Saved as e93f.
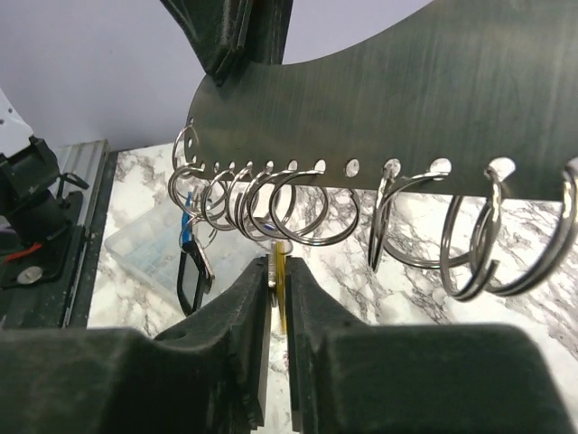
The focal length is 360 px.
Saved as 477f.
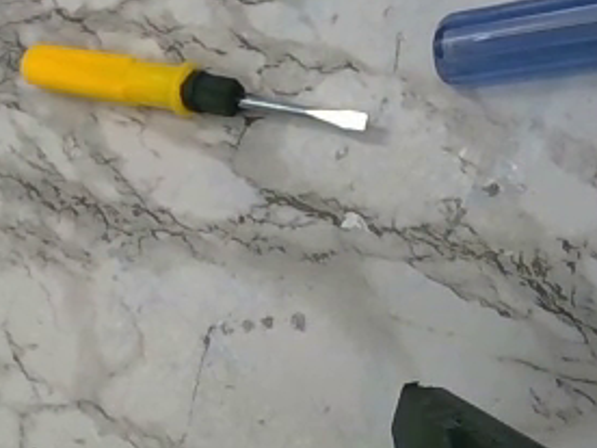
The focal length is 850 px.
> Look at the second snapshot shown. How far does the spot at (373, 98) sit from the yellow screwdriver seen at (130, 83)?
88 mm
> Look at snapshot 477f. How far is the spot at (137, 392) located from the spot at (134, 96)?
109 mm
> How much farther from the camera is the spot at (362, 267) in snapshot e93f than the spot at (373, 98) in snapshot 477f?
153 mm
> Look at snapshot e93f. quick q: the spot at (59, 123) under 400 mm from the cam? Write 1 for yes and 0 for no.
0
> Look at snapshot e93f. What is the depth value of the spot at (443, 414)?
29 mm
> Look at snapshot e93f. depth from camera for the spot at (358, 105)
80 mm
